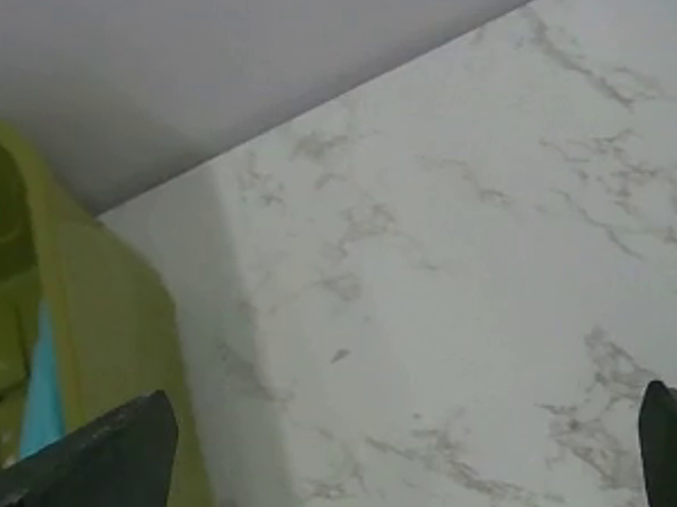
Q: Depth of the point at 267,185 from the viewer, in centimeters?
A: Its depth is about 59.6 centimeters.
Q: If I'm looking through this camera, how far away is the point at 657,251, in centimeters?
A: Its depth is about 48.5 centimeters.
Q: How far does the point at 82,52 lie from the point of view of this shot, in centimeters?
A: The camera is 51.7 centimeters from the point at 82,52.
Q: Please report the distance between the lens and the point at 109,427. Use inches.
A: Looks like 5.0 inches.
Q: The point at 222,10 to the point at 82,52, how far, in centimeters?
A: Close to 8.2 centimeters.
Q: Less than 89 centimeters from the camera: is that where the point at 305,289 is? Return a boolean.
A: True
